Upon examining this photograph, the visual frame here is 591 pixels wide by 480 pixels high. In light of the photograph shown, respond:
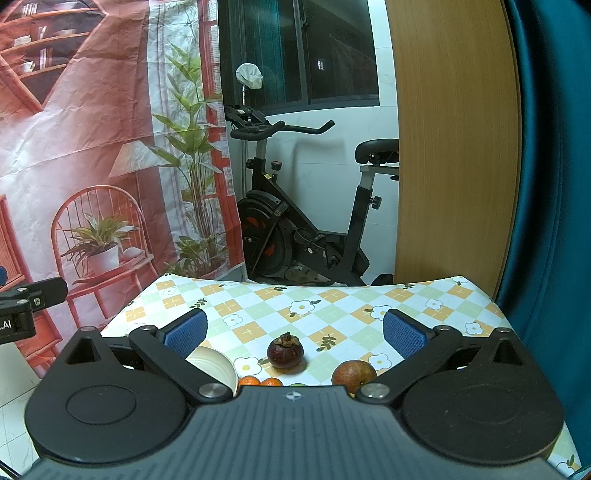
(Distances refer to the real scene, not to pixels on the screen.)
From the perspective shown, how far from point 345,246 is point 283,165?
0.689 m

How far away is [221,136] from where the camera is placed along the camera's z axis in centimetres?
121.3

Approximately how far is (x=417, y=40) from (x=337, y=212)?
1.069 meters

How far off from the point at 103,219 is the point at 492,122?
48.50 inches

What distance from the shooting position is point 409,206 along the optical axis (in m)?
0.669

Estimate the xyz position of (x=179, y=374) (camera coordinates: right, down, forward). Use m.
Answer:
(-0.029, 0.033, 0.060)

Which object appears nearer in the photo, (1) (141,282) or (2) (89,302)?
(2) (89,302)

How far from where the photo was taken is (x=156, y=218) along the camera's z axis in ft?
3.407

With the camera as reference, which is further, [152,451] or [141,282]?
[141,282]

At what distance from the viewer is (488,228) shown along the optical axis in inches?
21.59

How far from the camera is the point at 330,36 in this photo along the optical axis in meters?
1.222

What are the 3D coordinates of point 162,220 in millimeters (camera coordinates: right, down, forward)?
(-553, -100, 1063)

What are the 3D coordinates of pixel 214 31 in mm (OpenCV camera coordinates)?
(-390, -1034, 1000)

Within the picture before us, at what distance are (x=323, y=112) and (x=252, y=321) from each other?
1.166 m

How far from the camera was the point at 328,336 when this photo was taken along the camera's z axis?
19.90 inches

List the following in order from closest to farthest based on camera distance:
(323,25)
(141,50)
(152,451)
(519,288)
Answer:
(152,451)
(519,288)
(141,50)
(323,25)

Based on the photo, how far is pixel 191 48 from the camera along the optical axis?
94.7cm

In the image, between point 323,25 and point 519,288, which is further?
point 323,25

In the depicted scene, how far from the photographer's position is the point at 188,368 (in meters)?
0.064

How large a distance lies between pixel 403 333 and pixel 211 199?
4.090ft

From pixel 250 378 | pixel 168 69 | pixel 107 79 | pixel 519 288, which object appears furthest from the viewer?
pixel 168 69

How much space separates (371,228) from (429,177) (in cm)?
79.7

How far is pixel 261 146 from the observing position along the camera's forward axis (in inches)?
51.30
